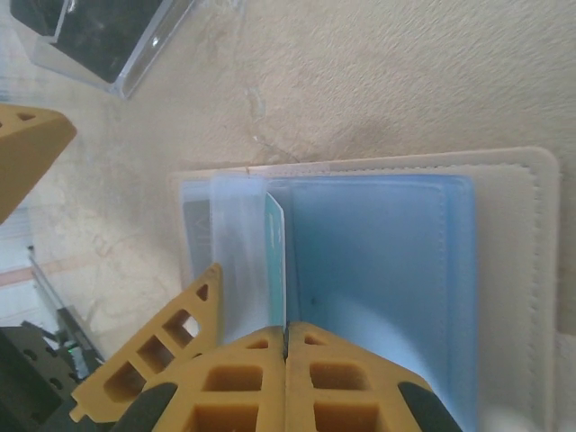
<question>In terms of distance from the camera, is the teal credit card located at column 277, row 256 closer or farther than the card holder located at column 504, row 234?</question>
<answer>farther</answer>
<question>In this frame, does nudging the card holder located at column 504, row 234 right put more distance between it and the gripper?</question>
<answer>yes</answer>
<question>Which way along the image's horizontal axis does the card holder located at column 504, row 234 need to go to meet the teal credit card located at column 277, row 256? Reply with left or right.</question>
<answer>left</answer>
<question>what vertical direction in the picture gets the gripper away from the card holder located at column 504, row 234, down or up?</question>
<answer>down</answer>
